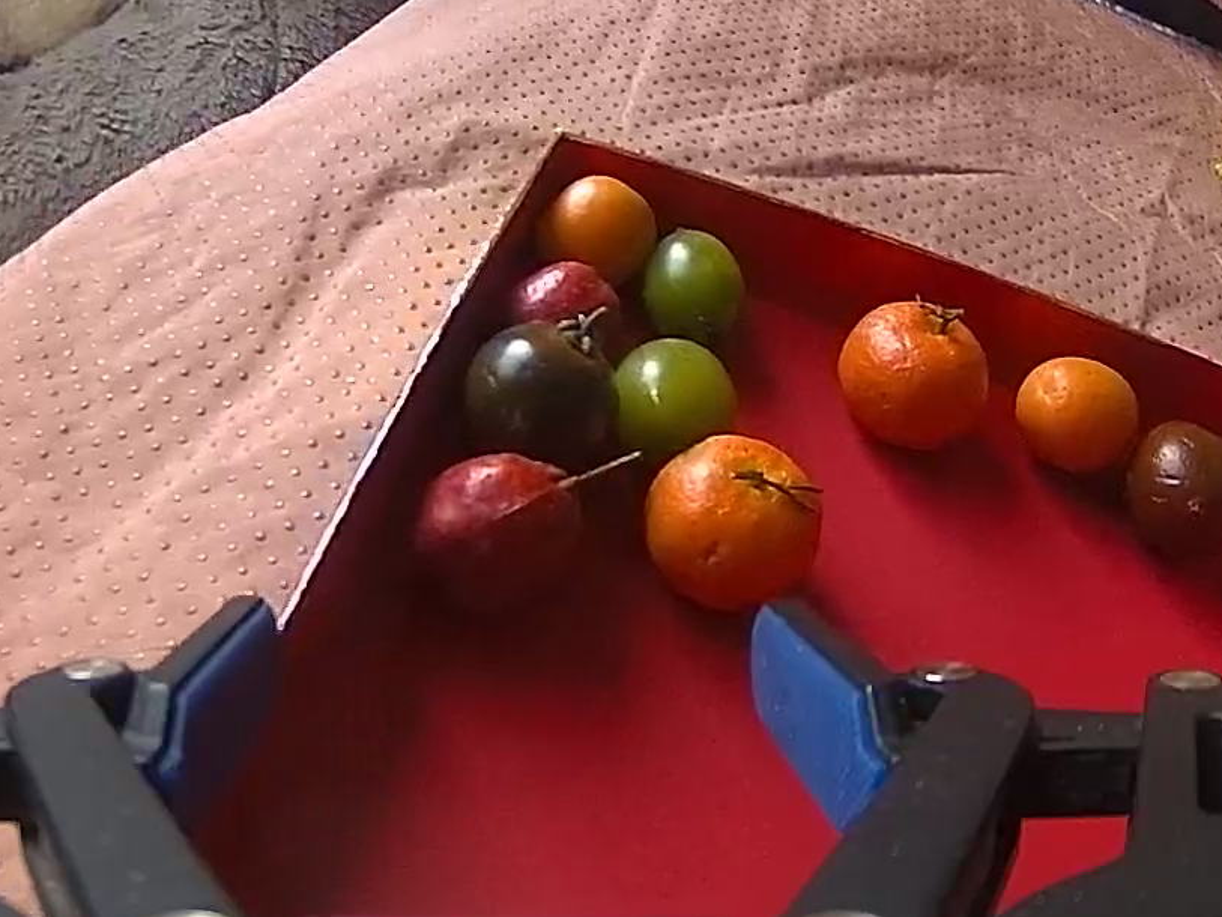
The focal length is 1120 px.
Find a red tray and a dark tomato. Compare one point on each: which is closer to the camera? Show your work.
Red tray: at (576, 777), depth ≈ 20.7 cm
Dark tomato: at (535, 385), depth ≈ 23.5 cm
Compare the depths: 20.7 < 23.5
Closer to the camera: red tray
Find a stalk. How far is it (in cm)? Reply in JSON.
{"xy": [525, 502], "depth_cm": 21.3}
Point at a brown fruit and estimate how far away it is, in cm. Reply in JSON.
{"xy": [1186, 489], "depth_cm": 25.3}
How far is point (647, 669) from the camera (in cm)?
22.7
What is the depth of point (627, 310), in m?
0.298
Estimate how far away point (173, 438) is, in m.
0.265
